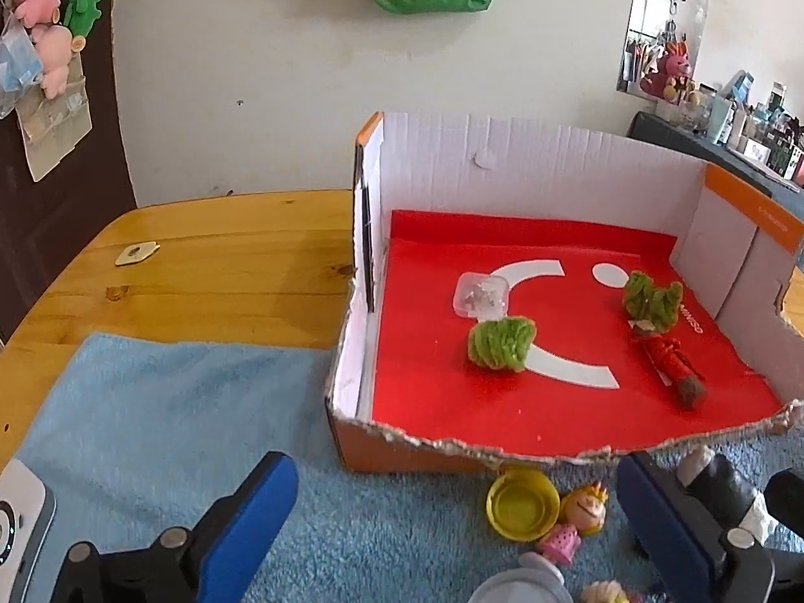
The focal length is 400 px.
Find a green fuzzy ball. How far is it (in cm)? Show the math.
Pixel: (496, 344)
Endpoints: (498, 369), (503, 318)
Apparent size = sqrt((503 - 498)^2 + (369 - 318)^2) = 51 px
Physical size ≈ 2.6 cm
Distance from the camera = focal length * physical size / apparent size = 400 * 2.6 / 51 = 20.4 cm
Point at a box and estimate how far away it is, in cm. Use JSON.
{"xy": [732, 239], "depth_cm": 25.3}
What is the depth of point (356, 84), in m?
0.995
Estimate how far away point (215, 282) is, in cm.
27.2
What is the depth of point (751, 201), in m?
0.223
